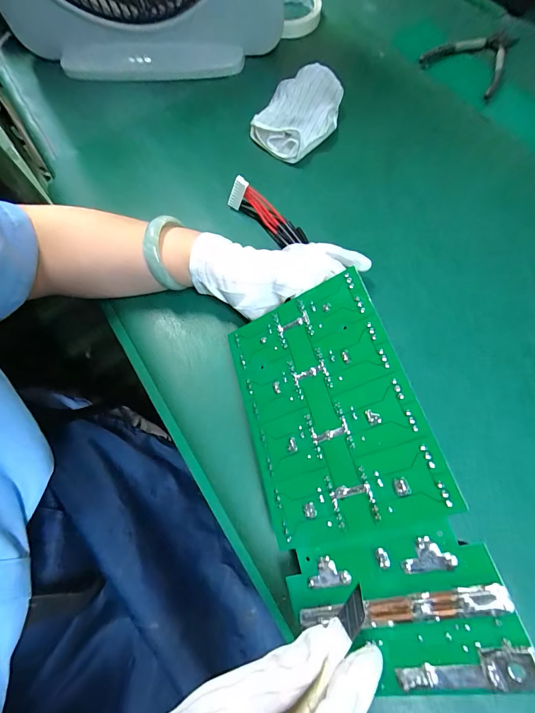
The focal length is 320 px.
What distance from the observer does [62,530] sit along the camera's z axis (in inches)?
12.04

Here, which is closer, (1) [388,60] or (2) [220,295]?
(2) [220,295]

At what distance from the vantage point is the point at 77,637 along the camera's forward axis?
30.7cm

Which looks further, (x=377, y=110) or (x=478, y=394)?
(x=377, y=110)

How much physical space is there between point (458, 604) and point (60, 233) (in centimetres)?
41.1

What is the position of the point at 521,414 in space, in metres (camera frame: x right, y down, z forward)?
(0.236, 0.054, 0.300)

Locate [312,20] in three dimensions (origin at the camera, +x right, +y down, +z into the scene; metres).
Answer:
(0.066, -0.491, 0.471)

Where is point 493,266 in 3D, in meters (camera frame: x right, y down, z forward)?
(0.250, -0.099, 0.356)

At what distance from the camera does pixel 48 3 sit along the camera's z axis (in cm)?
38.5

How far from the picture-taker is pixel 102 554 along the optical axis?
294 millimetres

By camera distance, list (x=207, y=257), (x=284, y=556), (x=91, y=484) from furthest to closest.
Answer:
(x=91, y=484)
(x=207, y=257)
(x=284, y=556)

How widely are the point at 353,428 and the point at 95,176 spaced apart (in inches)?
17.19

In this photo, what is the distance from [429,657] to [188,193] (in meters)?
0.460

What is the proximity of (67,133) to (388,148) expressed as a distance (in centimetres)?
41.0

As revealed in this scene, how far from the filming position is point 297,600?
221mm

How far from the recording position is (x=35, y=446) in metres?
0.257

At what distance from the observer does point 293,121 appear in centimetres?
38.7

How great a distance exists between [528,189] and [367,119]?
0.692 ft

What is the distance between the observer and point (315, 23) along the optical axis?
47.5 centimetres

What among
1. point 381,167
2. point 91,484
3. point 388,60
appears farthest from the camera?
point 388,60

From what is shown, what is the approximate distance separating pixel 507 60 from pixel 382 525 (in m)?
0.615

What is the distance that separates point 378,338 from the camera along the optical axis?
237 mm

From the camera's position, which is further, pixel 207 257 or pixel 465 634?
pixel 207 257
